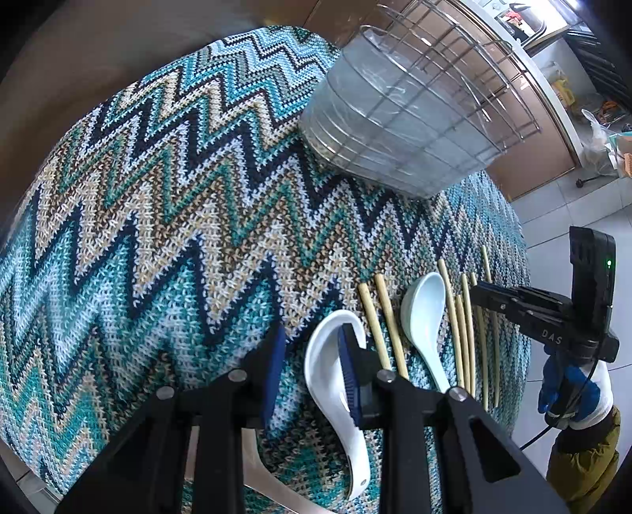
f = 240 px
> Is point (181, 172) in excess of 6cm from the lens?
yes
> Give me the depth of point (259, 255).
Maybe 12.8cm.
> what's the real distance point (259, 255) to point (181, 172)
~6.9cm
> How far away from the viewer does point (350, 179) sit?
17.3cm.
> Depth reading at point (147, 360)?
8.9cm, roughly.
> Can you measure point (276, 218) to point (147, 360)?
That's roughly 10.5cm.
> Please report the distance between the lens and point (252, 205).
13.4cm, roughly.
